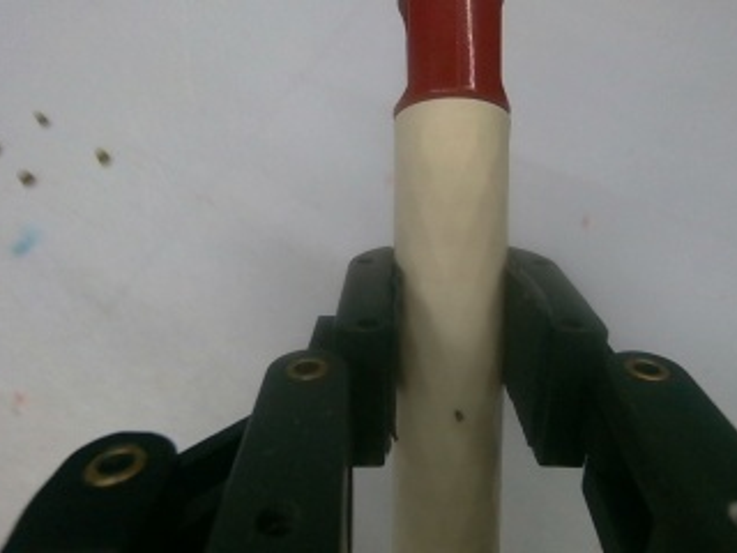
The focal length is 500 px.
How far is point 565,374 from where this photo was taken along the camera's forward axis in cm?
7.4

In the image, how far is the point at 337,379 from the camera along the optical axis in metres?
0.07

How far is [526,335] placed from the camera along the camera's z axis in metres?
0.08

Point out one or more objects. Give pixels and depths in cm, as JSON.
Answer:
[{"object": "cream handle", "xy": [450, 286], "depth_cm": 9.1}]

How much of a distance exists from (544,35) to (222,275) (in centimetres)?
18.1

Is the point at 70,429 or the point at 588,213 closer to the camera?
the point at 70,429

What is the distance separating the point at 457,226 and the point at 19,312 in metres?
0.17

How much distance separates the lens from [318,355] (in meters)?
0.08

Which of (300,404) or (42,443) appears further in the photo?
(42,443)

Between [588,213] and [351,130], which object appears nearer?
[588,213]

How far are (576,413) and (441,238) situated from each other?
3.8cm

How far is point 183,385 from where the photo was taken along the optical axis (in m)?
0.17

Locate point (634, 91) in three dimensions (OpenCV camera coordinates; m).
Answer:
(0.117, -0.081, 0.210)

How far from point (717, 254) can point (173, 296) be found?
0.20m

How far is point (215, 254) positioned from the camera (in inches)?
7.34

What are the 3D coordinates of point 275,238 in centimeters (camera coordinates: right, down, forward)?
(-3.4, -1.4, 18.8)

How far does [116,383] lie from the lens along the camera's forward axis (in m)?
0.17

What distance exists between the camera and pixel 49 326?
0.18 meters
